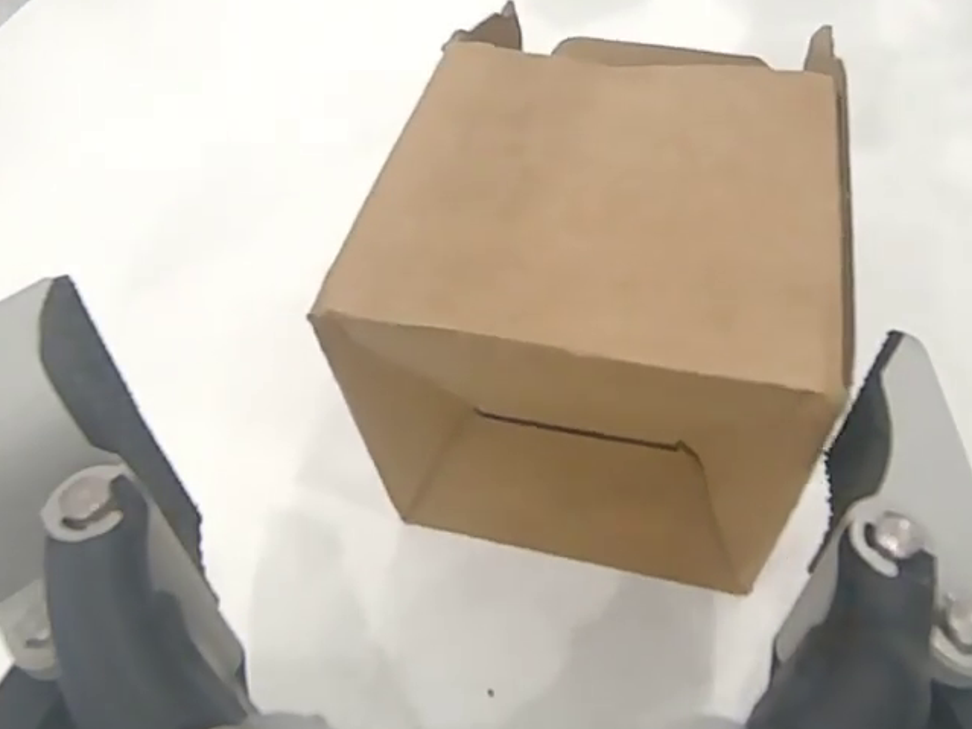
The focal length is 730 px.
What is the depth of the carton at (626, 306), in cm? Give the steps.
True span ≈ 8.1 cm
Edge pixels: (317, 294), (852, 316)
Span in the image = √((852 - 317)² + (316 - 294)²) = 535 px
Distance from the camera = focal length × true span / span in the image = 730 × 8.1 / 535 = 11.1 cm
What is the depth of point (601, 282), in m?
0.11
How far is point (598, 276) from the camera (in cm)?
11.0
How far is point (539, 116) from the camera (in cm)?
13.5
